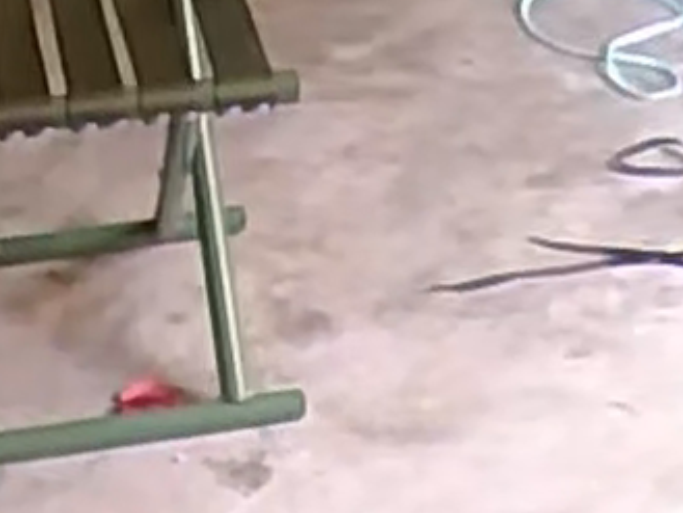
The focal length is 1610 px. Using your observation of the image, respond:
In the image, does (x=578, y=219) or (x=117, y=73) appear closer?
(x=117, y=73)

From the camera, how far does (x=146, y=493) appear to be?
1.169 m

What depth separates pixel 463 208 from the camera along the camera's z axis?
145.8 cm

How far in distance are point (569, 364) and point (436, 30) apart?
0.548 meters

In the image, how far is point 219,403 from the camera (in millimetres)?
1220

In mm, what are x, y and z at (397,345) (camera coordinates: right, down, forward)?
(45, 73, 1316)

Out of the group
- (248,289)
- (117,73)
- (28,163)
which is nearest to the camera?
(117,73)

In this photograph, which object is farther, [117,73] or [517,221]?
[517,221]

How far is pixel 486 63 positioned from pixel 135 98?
68.9 centimetres

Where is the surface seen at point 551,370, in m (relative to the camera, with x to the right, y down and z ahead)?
(0.166, 0.091, 1.286)

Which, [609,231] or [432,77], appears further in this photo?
[432,77]

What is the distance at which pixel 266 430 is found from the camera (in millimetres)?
1213

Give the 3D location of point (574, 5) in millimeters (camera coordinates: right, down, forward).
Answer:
(247, -267, 1753)

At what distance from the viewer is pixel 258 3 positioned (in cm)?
181.3

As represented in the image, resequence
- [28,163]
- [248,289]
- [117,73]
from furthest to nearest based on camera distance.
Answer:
[28,163] > [248,289] > [117,73]

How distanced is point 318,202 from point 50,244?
0.252 meters

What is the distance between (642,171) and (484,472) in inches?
16.78

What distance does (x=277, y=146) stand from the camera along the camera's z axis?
1581mm

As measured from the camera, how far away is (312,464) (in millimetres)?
1185

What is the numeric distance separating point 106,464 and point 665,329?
0.467 meters

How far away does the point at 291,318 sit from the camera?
1.341 m

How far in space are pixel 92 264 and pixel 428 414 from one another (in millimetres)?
347

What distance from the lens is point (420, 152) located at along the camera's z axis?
155.7 centimetres
